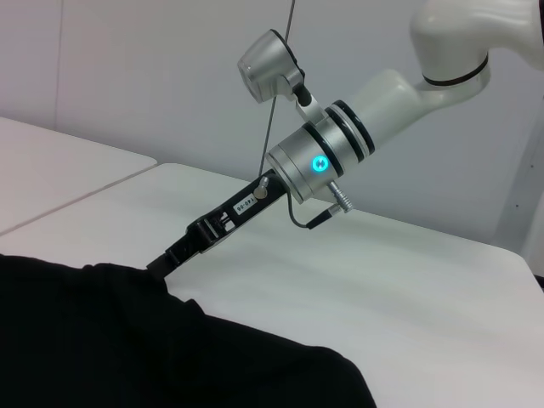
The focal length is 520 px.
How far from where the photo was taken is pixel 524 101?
0.79 meters

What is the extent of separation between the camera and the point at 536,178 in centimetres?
202.9

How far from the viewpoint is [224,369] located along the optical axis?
0.37 meters

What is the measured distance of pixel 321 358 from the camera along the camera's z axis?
39.1cm

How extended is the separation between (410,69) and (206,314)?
0.53 meters

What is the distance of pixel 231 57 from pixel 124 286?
52.0cm

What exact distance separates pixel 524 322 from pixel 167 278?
0.39m

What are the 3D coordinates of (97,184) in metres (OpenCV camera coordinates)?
(-0.235, -0.032, 0.722)

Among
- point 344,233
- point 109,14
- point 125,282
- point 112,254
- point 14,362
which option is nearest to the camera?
point 14,362

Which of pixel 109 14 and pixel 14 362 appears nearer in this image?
pixel 14 362

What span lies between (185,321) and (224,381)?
0.06 m

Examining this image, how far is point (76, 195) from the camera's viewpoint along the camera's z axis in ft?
2.19

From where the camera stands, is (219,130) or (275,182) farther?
(219,130)

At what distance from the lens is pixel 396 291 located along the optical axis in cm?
58.0

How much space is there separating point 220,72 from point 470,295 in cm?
51.7

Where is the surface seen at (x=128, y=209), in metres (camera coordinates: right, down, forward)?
(-0.175, 0.003, 0.658)

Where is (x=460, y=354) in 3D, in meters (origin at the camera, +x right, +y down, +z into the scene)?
(0.178, 0.135, 0.481)

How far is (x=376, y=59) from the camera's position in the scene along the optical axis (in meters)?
0.80

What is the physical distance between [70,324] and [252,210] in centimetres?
17.3

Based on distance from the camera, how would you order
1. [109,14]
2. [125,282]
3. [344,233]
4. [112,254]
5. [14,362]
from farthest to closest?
[109,14], [344,233], [112,254], [125,282], [14,362]

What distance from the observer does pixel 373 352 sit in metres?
0.46

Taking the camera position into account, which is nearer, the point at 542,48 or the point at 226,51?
the point at 542,48

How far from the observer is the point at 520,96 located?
0.78 meters
